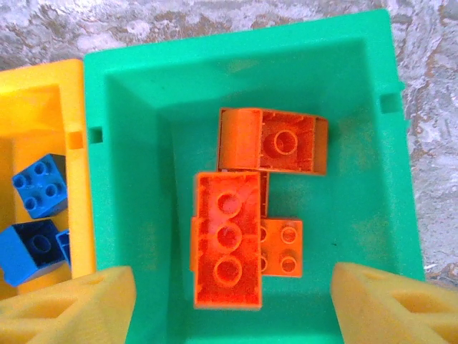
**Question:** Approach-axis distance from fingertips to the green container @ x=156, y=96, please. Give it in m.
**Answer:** 0.073 m

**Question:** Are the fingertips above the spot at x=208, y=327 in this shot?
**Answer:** yes

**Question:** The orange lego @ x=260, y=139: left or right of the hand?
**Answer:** right

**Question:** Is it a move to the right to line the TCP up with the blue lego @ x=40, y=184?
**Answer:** no

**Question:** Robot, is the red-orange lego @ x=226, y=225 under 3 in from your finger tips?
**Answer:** yes

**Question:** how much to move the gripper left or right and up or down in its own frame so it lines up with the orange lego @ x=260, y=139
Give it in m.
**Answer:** 0.014 m right, 0.027 m up

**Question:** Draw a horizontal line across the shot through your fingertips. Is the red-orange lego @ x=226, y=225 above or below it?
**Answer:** above

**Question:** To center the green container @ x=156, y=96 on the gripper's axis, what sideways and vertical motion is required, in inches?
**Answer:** 1.5 in left, 1.8 in up

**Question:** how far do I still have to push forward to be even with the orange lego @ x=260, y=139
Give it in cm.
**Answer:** 6.5 cm

